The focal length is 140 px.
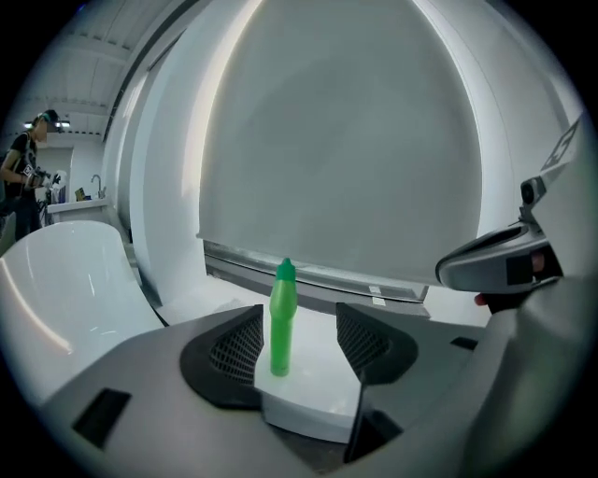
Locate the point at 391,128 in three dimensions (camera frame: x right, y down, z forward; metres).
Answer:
(0.180, -0.219, 0.210)

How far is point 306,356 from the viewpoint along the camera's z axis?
0.27 meters

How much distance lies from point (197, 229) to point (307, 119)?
0.47 m

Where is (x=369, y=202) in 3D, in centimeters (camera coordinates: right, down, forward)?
(13.3, -7.0, 25.2)

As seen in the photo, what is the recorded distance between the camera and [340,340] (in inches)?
3.42

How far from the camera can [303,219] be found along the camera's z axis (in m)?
0.30

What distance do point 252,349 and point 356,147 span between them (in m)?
0.33

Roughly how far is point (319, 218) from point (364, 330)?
0.804ft

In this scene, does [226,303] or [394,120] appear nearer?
[394,120]

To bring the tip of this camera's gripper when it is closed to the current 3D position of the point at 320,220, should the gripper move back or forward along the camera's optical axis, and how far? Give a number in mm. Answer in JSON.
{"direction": "forward", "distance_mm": 179}

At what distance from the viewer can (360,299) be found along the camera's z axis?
42.1 centimetres

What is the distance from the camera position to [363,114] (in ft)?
0.72

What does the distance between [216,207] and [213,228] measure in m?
0.07

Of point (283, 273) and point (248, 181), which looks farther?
point (248, 181)

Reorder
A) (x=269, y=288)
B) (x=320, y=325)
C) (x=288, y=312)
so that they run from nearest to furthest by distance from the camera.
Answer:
1. (x=288, y=312)
2. (x=320, y=325)
3. (x=269, y=288)

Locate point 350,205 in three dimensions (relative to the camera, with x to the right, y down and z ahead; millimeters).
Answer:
(99, -64, 265)

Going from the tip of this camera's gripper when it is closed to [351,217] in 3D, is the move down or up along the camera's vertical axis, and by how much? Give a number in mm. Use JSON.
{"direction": "up", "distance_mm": 93}

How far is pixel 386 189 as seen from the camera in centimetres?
23.8

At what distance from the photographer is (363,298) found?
0.43 metres

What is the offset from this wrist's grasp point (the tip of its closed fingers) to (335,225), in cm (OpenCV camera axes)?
(6.4, -7.9, 17.1)

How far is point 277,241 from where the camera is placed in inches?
13.01

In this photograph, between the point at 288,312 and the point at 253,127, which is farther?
the point at 253,127

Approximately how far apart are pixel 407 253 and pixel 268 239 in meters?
0.31

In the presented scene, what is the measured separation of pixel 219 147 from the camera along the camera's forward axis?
1.128 ft

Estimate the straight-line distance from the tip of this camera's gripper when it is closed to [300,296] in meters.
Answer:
0.35

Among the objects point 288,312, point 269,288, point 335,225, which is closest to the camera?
point 288,312

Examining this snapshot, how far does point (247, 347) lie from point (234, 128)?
0.47 metres
